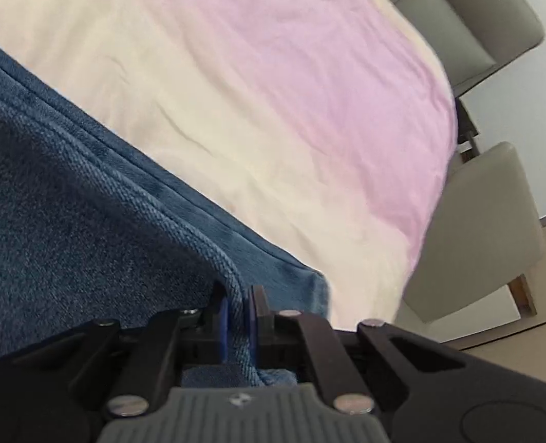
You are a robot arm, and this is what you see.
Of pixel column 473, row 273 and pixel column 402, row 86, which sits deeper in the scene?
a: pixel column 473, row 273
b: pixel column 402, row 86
a
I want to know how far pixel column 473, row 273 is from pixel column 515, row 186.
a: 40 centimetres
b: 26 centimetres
b
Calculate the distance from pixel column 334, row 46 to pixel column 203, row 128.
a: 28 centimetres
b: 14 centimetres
a
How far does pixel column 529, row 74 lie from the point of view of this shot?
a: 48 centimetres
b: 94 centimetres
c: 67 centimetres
b
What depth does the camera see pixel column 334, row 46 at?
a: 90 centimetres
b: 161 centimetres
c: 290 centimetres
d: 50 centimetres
d
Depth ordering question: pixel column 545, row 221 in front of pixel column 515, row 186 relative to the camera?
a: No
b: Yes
a
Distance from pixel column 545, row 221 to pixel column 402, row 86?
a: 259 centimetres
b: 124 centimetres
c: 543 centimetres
b
